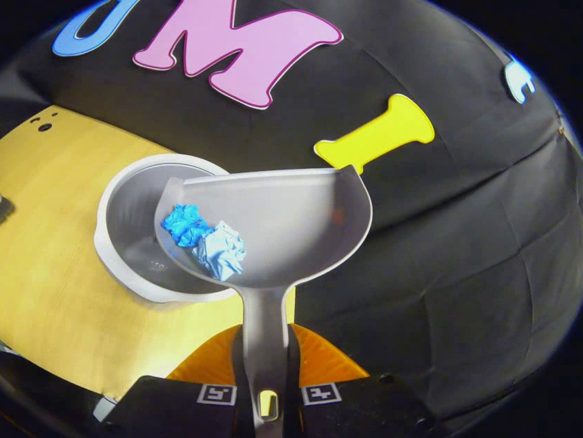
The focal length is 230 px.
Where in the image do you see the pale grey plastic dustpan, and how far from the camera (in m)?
(294, 219), 0.182 m

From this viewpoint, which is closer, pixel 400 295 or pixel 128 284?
pixel 128 284

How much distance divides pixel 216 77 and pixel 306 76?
6.77 inches

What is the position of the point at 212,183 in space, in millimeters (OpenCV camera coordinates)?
(-70, -37, 189)

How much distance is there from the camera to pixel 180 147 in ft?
1.71

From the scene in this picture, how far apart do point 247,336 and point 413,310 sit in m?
0.58

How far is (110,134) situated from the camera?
44.9 cm

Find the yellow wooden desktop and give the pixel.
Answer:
(37, 275)

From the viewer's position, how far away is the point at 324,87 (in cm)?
33.7

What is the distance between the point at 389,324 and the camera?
0.51m

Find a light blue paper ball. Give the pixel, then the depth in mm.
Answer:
(221, 251), 162 mm

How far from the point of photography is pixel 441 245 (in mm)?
528

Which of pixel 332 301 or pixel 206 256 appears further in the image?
pixel 332 301

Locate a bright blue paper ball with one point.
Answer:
(184, 224)

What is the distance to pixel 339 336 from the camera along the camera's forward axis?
0.54 m

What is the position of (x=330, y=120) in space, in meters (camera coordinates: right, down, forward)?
(0.083, -0.219, 0.396)

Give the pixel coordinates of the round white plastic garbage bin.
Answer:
(121,254)

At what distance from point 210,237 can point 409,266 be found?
0.58 metres

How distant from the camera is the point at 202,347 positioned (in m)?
0.09

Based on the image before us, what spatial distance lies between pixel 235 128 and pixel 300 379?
1.641 feet

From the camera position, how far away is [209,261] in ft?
0.52

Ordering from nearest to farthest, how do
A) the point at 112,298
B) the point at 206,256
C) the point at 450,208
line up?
the point at 206,256 < the point at 112,298 < the point at 450,208
